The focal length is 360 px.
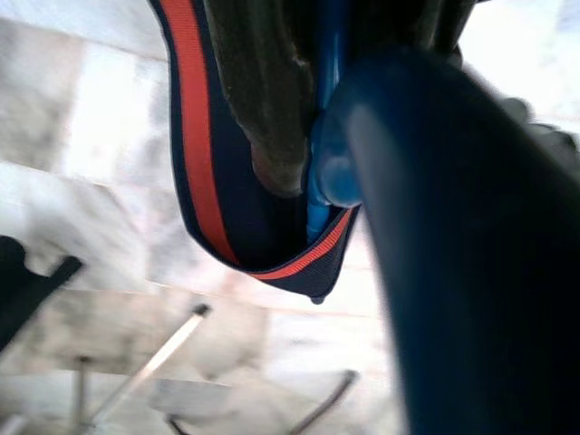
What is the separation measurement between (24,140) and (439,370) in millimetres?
1004

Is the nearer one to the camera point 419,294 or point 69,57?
point 419,294

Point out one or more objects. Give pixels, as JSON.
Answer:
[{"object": "blue hanger", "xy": [324, 137]}]

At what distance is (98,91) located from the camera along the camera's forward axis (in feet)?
2.473

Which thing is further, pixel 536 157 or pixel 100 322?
pixel 100 322

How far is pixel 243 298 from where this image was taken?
0.929 meters

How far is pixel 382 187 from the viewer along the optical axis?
7.4 cm

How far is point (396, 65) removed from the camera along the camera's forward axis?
0.076 m

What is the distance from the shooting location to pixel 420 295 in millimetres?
65

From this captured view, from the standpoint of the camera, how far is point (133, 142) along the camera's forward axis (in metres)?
0.792

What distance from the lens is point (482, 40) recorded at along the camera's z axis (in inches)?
26.66

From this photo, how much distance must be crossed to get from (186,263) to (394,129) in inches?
34.75

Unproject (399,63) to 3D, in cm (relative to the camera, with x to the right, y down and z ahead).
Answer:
(2.3, -3.3, 7.5)

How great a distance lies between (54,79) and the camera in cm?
75.2

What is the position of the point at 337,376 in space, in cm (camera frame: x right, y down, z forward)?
(13.3, 43.6, 101.7)

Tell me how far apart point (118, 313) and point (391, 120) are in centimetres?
106.5

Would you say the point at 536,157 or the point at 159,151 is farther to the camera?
the point at 159,151
